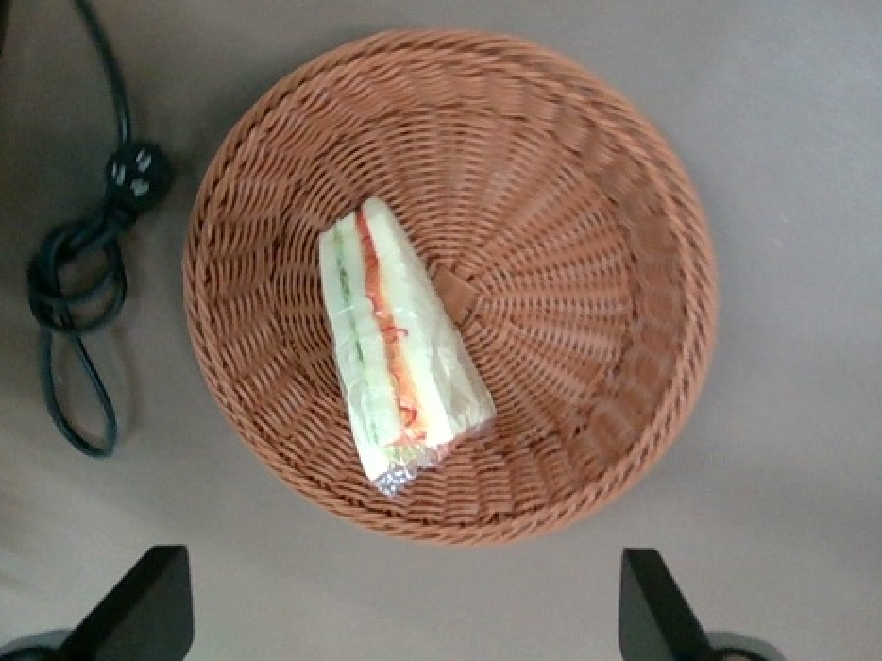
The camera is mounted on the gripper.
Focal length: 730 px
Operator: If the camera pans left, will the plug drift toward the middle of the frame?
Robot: yes
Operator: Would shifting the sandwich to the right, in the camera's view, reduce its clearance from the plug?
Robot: no
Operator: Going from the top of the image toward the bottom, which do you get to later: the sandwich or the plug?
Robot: the sandwich
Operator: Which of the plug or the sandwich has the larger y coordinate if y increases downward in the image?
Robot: the sandwich
